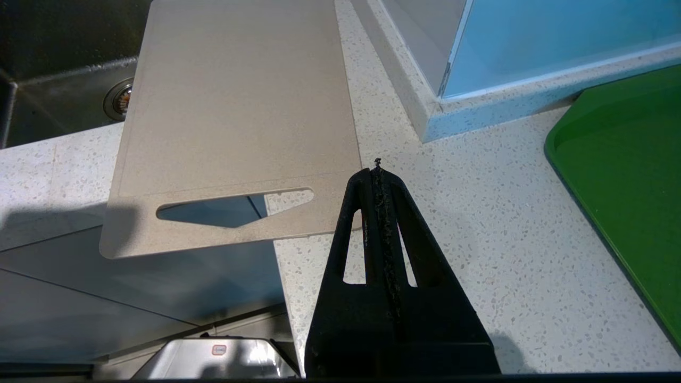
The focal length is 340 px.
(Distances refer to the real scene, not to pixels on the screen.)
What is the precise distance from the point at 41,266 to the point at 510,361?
0.49 m

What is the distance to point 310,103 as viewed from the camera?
0.34m

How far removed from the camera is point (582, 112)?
329 mm

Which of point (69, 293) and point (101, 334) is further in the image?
point (101, 334)

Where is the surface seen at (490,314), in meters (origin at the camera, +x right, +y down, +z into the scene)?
(0.116, 0.095, 0.265)

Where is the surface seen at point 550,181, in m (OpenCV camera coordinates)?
(0.197, -0.011, 0.321)

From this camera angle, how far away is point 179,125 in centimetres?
33.8

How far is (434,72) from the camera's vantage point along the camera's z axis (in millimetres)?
312

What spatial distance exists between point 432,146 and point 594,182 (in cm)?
15.5

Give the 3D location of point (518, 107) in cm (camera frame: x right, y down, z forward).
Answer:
(17.7, -8.5, 33.8)

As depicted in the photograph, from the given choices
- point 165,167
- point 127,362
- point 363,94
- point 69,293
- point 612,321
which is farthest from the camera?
point 127,362

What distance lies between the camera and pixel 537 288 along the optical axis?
274 mm

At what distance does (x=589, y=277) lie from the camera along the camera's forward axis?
278 millimetres

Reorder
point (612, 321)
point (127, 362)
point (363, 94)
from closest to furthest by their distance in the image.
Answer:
1. point (612, 321)
2. point (363, 94)
3. point (127, 362)

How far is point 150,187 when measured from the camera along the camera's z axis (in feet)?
1.02

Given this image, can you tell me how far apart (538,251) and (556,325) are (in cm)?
5.9

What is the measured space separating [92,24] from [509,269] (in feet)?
2.70

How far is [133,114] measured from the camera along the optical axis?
349mm

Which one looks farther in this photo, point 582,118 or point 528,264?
point 582,118

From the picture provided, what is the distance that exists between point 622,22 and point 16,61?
96.8cm

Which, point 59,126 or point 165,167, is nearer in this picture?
point 165,167

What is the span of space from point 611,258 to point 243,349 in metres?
0.78

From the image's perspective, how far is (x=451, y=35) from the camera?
26.7cm
